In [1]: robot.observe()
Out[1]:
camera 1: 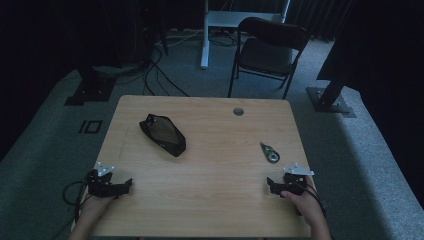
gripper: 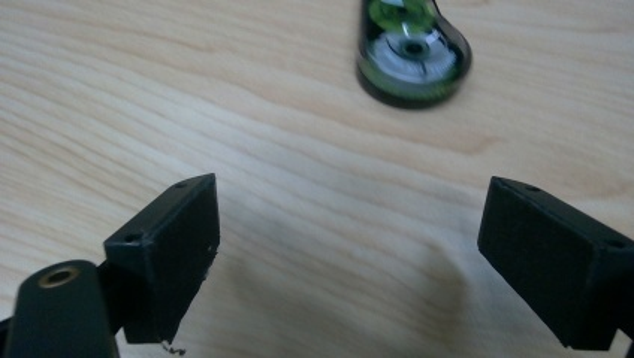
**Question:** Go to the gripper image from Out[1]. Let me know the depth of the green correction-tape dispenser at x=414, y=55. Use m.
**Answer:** approx. 0.135 metres

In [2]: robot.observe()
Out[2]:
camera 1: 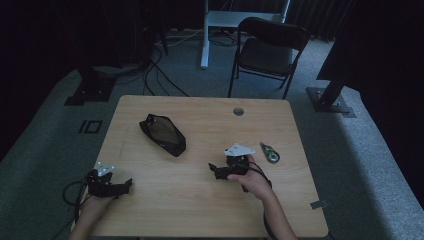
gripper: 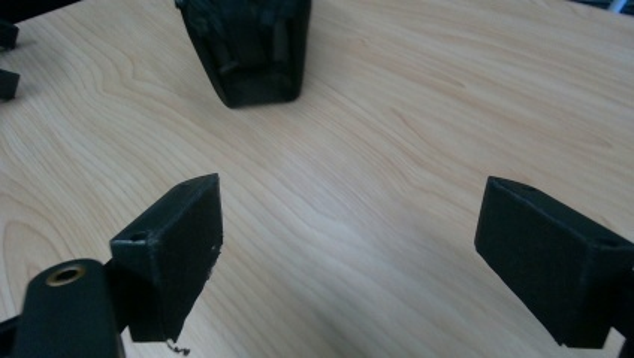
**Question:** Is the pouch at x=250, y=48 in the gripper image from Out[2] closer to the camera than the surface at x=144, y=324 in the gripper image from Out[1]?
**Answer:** no

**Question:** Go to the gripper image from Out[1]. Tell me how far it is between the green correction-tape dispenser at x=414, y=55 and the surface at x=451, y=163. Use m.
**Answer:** approx. 0.047 metres

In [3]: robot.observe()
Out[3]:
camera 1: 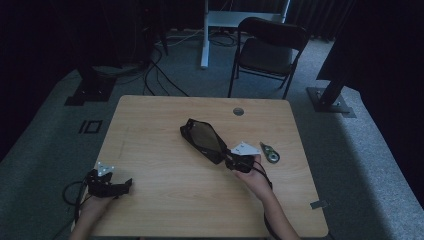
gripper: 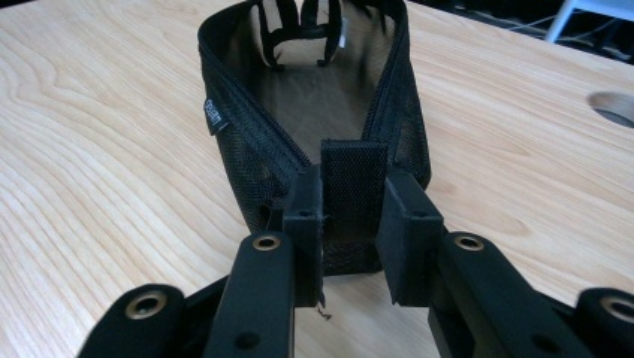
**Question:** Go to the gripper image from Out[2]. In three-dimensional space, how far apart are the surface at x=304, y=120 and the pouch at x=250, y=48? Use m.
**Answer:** approx. 0.059 metres

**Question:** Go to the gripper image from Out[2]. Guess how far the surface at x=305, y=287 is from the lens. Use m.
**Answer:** approx. 0.157 metres

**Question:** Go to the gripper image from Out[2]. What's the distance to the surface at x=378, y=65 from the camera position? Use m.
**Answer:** approx. 0.268 metres

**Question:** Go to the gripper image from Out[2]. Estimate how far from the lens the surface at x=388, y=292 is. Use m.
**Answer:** approx. 0.154 metres

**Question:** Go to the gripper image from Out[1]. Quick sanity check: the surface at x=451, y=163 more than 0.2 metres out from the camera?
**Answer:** no

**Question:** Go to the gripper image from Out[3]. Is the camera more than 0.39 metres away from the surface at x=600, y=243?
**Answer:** no

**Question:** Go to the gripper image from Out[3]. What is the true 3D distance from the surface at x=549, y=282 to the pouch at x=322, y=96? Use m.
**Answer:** approx. 0.174 metres

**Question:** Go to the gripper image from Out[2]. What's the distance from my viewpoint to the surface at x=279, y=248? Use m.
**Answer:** approx. 0.170 metres

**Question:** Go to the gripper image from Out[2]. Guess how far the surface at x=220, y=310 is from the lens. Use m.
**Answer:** approx. 0.152 metres

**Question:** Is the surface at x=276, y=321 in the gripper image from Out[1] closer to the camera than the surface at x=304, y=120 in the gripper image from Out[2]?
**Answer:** yes

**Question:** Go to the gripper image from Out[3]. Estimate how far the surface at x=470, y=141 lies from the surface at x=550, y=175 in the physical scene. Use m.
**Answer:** approx. 0.051 metres

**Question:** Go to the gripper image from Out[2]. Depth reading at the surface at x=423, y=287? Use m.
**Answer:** approx. 0.154 metres

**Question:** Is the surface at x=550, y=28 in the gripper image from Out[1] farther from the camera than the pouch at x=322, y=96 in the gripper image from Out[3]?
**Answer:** no

